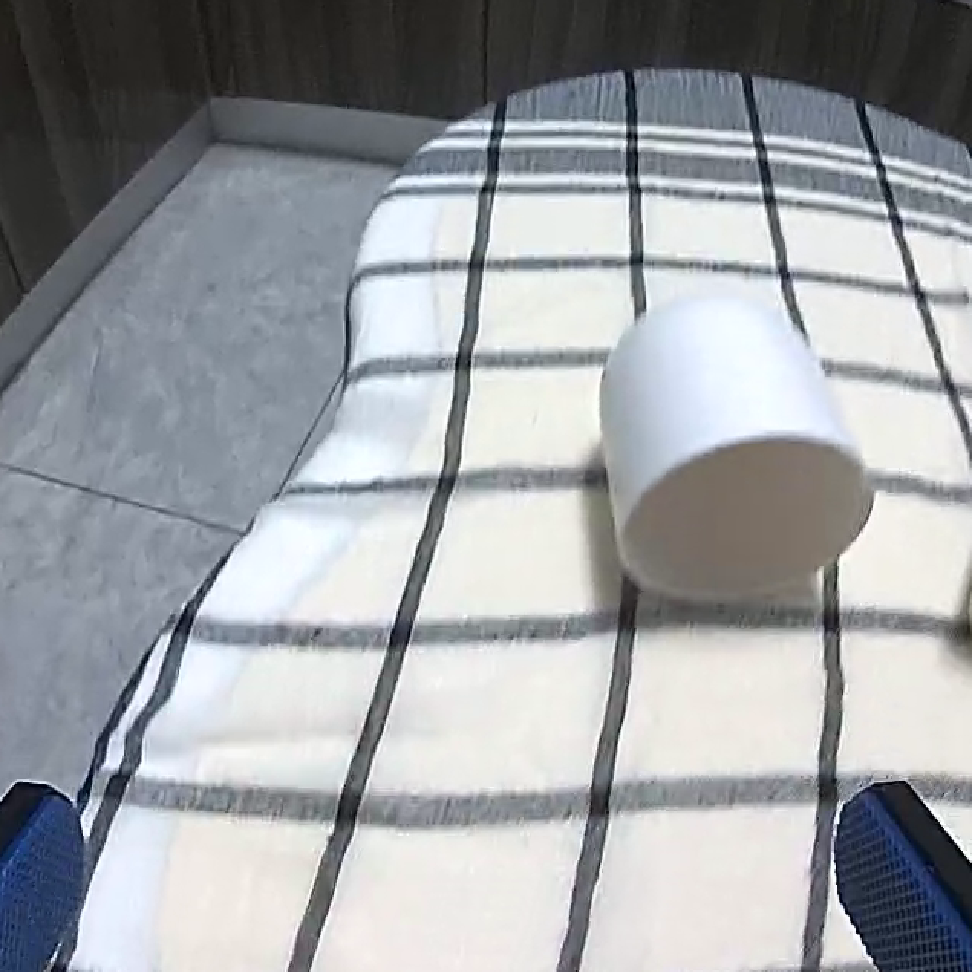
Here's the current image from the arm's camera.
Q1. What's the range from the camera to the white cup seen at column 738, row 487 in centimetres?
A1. 22.1

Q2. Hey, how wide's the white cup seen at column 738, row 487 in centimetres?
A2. 6.1

